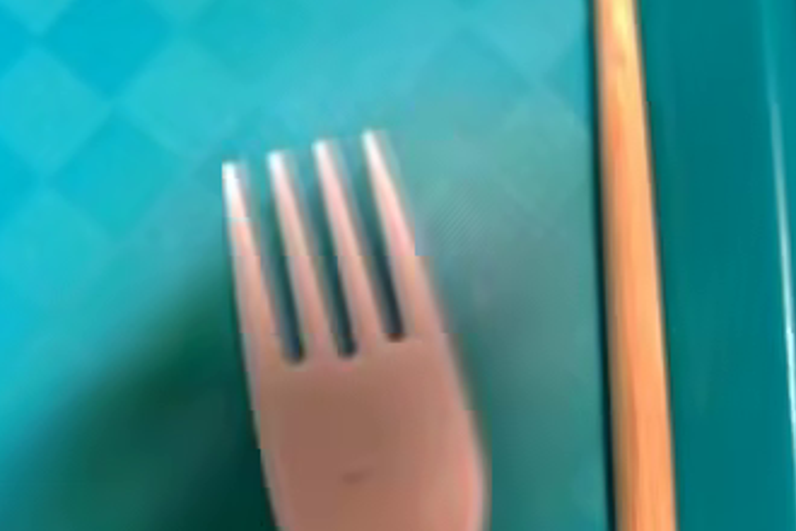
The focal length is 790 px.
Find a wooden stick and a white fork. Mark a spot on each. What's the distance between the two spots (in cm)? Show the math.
Wooden stick: at (638, 346), depth ≈ 9.9 cm
White fork: at (363, 421), depth ≈ 9.1 cm
Difference in the image plane ≈ 3.5 cm
Depth difference = 9.9 - 9.1 = 0.8 cm
Distance = √(difference in the image plane² + depth difference²) = √(3.5² + 0.8²) = 3.6 cm
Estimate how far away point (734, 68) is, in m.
0.09
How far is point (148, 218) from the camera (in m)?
0.10
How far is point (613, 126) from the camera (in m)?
0.10
